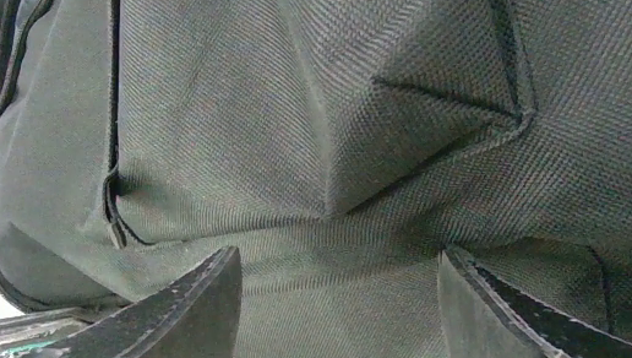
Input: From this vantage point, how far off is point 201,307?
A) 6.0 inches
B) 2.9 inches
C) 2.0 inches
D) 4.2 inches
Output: D
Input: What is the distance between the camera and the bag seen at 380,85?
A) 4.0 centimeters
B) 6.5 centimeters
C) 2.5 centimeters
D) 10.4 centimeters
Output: D
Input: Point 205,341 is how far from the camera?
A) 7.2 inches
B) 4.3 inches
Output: B
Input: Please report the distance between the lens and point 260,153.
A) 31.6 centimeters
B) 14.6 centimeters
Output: B
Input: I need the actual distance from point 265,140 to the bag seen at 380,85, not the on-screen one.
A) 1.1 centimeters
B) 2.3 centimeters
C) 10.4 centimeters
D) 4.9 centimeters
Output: D
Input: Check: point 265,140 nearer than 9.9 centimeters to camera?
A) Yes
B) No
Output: B
